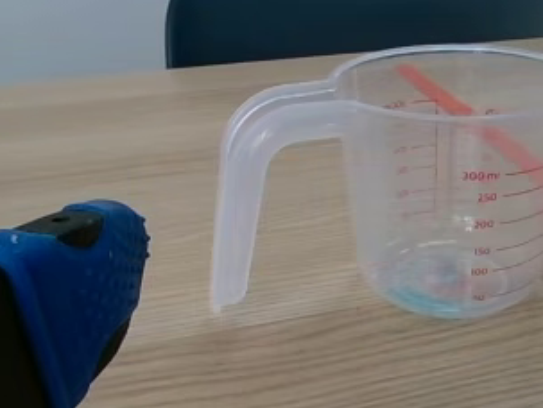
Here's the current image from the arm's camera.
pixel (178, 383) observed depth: 245 mm
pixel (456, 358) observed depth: 244 mm
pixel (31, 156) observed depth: 454 mm
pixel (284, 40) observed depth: 697 mm
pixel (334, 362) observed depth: 248 mm
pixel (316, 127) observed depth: 252 mm
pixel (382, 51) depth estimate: 704 mm
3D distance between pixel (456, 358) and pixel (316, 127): 96 mm
